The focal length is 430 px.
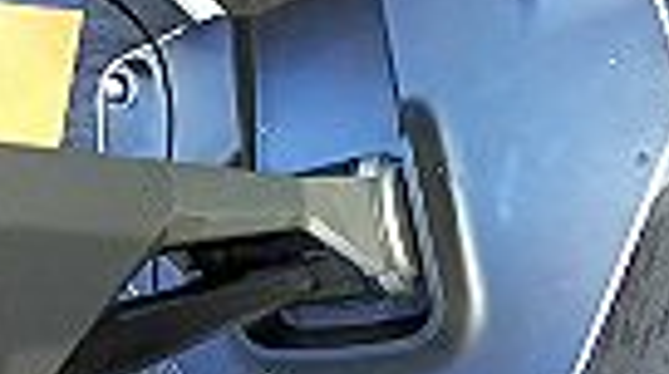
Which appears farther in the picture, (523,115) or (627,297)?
(627,297)

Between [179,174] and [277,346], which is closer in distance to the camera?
[179,174]

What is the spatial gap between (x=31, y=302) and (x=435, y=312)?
316 mm

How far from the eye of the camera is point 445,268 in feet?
1.265

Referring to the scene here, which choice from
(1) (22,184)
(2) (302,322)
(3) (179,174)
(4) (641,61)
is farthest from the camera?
(2) (302,322)

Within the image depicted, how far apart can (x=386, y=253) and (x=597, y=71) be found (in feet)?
0.783

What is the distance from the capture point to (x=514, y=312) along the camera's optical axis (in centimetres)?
35.8

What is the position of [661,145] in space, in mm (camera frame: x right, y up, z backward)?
(260, 33, -334)

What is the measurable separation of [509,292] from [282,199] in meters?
0.232

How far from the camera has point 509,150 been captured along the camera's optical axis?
380 mm

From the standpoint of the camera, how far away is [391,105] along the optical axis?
46.1cm

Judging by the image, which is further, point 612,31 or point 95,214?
point 612,31

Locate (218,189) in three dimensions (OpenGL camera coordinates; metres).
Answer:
(-0.051, -0.001, -0.192)

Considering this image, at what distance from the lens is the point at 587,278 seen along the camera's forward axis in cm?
34.0

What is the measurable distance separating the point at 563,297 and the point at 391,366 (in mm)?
162

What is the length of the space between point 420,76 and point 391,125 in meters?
0.060

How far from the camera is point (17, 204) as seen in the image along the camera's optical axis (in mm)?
113

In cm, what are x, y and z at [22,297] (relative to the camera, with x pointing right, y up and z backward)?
(-7.9, -2.8, -11.0)

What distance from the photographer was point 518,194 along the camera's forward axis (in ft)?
1.216

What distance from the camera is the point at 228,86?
0.516 metres

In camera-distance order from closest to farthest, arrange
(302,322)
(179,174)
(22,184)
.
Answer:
(22,184) < (179,174) < (302,322)

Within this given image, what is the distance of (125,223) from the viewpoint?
5.60 inches

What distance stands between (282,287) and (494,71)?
0.285m
